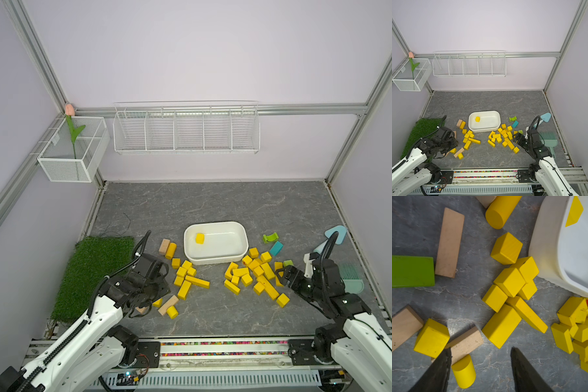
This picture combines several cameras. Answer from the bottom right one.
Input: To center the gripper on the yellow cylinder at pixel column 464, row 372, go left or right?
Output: Left.
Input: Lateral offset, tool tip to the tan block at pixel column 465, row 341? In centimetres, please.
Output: 1.8 centimetres to the left.
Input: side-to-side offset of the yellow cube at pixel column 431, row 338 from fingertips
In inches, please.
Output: 2.1 inches to the left.
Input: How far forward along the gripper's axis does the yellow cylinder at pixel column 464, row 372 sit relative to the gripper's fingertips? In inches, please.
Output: 1.0 inches.
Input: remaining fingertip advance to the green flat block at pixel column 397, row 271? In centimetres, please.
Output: 4.3 centimetres.
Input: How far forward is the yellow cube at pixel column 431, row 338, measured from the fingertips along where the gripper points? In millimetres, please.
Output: 30 millimetres.
